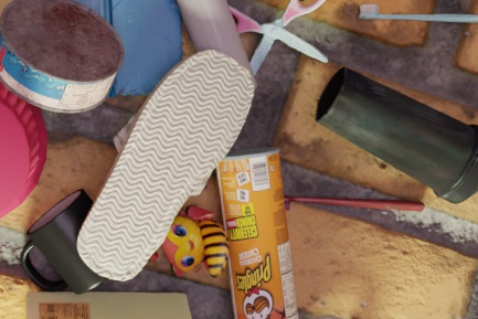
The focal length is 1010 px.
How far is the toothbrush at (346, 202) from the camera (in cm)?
119.3
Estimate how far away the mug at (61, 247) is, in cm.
111.5
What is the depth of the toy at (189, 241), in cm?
113.6
